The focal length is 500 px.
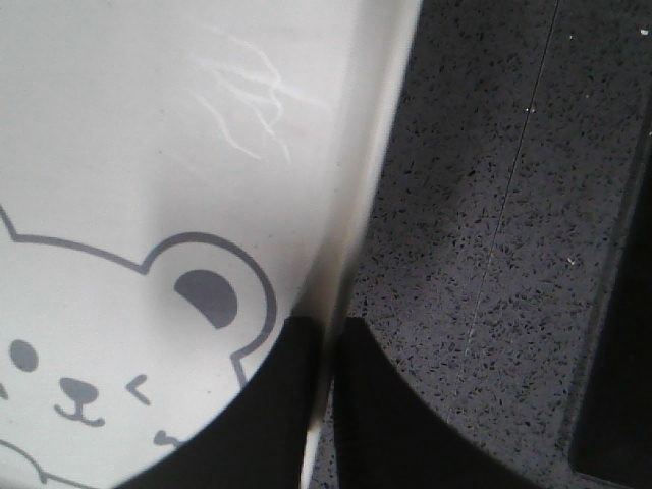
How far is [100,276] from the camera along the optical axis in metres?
0.139

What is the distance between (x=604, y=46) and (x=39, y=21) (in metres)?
0.239

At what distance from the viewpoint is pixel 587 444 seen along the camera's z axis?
24.1 centimetres

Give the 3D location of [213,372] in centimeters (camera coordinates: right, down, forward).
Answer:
(-3.1, 4.1, 14.2)

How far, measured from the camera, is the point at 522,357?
248mm

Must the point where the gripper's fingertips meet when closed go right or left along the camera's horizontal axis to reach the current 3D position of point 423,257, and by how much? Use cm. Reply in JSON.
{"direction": "right", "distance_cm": 4.9}

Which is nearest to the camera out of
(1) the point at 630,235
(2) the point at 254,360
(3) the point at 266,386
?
(3) the point at 266,386

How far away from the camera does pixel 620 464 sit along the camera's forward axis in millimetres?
237

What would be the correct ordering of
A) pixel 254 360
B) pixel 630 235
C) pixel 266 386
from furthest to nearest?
1. pixel 630 235
2. pixel 254 360
3. pixel 266 386

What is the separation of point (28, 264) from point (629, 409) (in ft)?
0.830

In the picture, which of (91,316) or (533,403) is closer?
(91,316)

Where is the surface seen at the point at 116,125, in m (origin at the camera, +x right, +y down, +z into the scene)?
(-0.049, -0.024, 0.120)

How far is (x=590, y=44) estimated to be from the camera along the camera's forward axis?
24.5 cm

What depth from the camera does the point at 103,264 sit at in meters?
0.137

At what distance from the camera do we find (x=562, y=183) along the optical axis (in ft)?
0.806

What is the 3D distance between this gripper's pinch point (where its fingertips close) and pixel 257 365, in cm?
2.7

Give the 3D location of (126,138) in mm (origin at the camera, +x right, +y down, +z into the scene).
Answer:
(-47, -21, 121)

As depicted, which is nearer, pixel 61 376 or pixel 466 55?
pixel 61 376

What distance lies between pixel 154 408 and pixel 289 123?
0.300 feet

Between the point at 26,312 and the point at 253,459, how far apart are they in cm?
11.2

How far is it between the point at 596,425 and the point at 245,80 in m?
0.231

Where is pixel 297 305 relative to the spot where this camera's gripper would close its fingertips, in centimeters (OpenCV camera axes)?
(-0.7, -1.0, 0.9)

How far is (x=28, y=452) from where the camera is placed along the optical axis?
0.158 meters

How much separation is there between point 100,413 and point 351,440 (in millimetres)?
103

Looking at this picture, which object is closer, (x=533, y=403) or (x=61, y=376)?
(x=61, y=376)

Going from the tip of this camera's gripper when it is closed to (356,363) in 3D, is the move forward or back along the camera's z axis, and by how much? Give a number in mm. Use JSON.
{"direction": "back", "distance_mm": 27}

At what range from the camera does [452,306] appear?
25.3 cm
